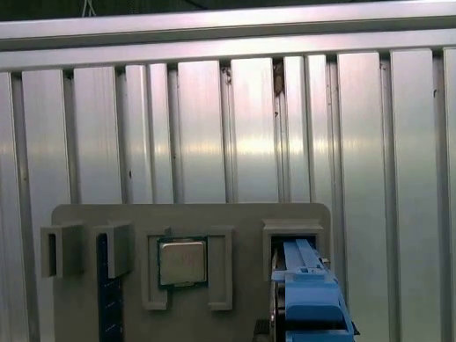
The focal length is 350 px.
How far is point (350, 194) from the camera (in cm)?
26.5
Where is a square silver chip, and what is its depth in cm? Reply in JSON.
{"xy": [182, 263], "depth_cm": 24.9}
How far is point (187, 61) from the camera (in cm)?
26.5
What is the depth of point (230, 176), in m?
0.27
